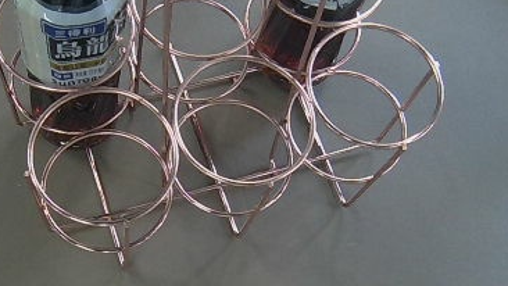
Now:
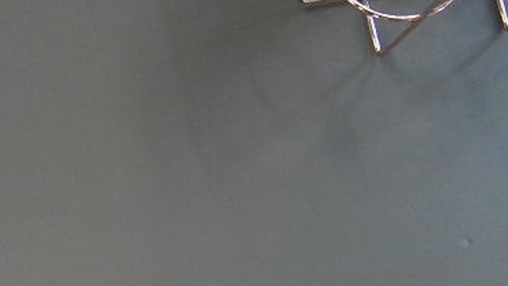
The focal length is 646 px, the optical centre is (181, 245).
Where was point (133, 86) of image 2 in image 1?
out of view
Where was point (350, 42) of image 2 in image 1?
[100, 258]
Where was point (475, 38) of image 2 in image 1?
[210, 244]
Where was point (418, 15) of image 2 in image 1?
[156, 232]
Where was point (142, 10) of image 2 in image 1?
out of view
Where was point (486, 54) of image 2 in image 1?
[220, 258]
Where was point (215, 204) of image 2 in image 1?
out of view
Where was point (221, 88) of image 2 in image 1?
out of view
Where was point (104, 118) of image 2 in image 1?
out of view
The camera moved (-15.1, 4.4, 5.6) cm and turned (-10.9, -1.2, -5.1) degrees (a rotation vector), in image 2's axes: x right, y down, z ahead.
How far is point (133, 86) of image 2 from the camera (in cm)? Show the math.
Same point in image 1: out of view, so can't triangulate
Depth by eye ≈ 39.2 cm
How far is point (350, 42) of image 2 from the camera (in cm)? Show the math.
Same point in image 1: (100, 258)
Lens distortion: small
Without the rotation = (100, 258) rotated by (10.9, 1.2, 5.1) degrees = (117, 127)
Shift in x = 117 − 350 = -233 px
Pixels from centre = 117 − 181 = -64 px
Depth = (focal length × move right − pixels from centre × move ahead) ÷ shift = (646 × (-15.1) − (-64) × 5.6) ÷ (-233) = (-9754.6 − (-358.4)) ÷ (-233) = -9396.2 ÷ (-233) = 40.3 cm
